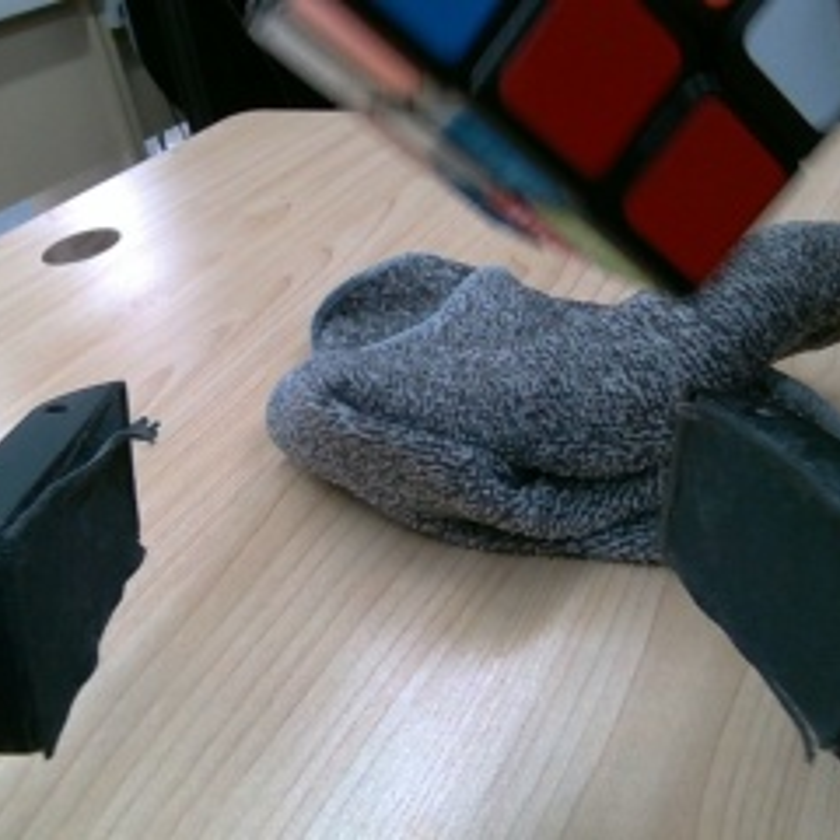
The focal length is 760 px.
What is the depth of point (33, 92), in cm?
161.2
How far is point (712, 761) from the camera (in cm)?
15.6
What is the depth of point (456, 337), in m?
0.207
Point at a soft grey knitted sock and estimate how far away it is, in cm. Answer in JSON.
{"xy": [561, 397], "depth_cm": 18.5}
